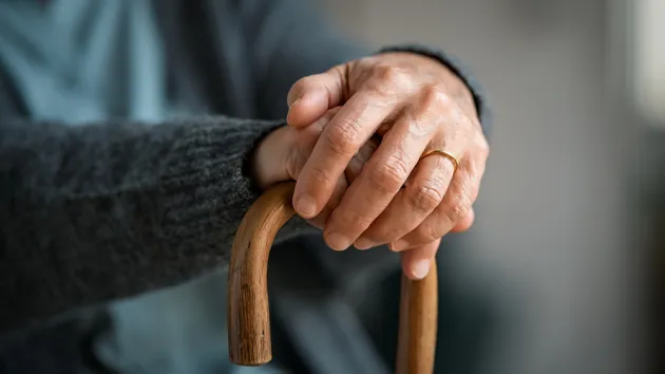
<question>How far does the camera sit from the gold ring?</question>
<answer>59.9 cm</answer>
<question>How far away does the surface at [59, 243] sit from the point where this was shot?</question>
<answer>81.3 cm</answer>
<question>what is distance between the surface at [463, 201] and the surface at [230, 135]</question>
<answer>16.0 cm</answer>
<question>How far away does the surface at [463, 201] sit from the point where this was shot?</question>
<answer>61.3 cm</answer>
<question>For this image, determine the depth of the surface at [230, 135].</question>
<answer>67.0 cm</answer>
<question>the depth at the surface at [418, 217]?</question>
<answer>59.5 cm</answer>
